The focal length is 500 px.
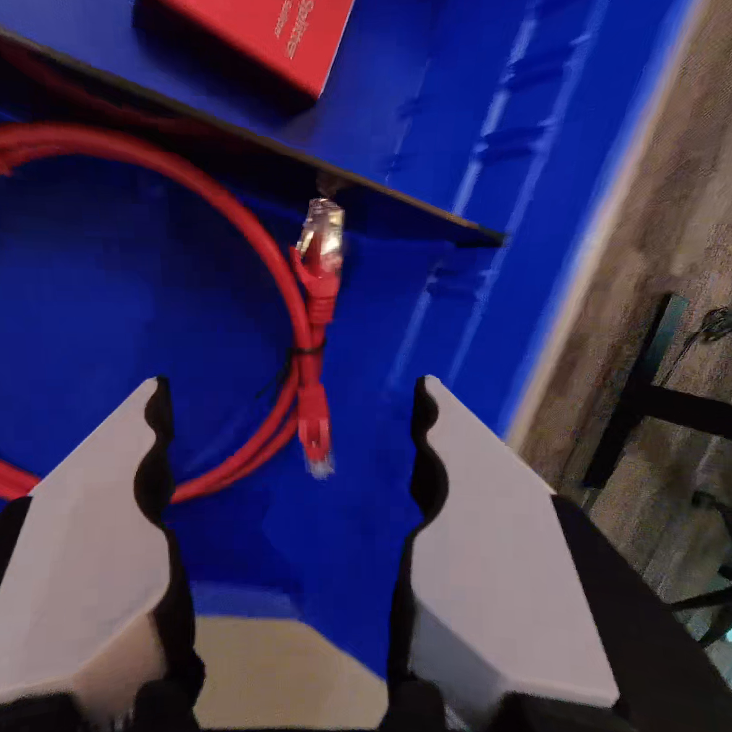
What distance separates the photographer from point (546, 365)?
311 mm

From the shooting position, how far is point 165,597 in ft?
0.209

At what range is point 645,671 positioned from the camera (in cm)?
6.4

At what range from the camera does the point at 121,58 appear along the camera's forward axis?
6.75 inches

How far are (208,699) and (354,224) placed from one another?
250mm

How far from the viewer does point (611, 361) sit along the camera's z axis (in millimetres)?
1447

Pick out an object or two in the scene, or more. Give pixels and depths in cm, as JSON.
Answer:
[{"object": "blue bin", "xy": [60, 366], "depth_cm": 17.7}]

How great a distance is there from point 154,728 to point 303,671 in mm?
261

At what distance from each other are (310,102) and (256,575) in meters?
0.181

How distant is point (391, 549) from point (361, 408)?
5.8cm

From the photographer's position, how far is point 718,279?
159.1 centimetres

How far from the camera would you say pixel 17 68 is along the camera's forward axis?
0.116m

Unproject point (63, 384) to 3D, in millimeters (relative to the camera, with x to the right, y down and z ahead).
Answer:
(-119, 8, 179)

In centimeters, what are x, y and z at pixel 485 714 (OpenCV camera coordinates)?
(1.5, 4.6, 6.3)

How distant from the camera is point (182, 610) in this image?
0.067 metres
